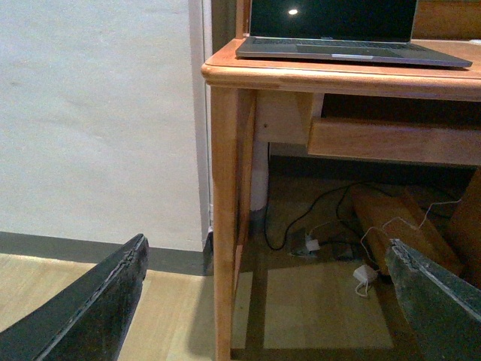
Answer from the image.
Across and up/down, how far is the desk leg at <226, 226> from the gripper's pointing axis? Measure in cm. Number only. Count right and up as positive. (-3.2, -24.8)
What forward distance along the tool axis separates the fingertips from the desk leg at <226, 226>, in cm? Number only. 32.9
